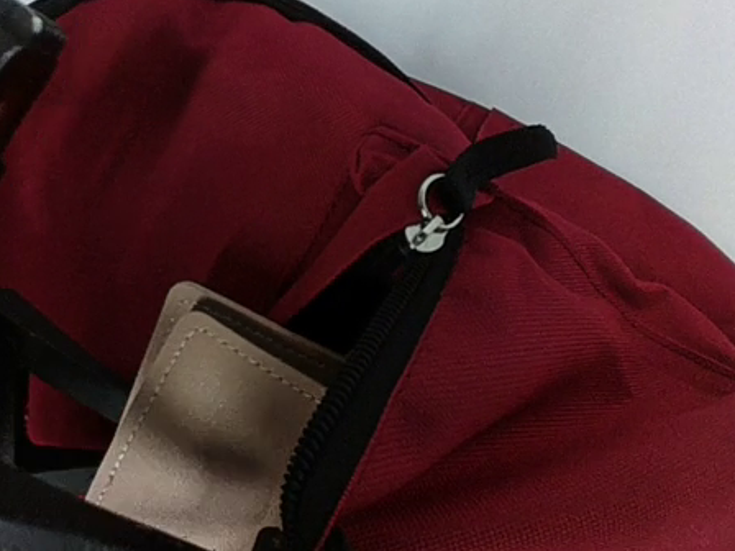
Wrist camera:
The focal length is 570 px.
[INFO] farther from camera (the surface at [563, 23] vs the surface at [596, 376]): the surface at [563, 23]
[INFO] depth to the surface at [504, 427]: 15 cm
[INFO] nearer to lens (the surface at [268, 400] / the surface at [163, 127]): the surface at [268, 400]
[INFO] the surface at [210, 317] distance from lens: 13 cm
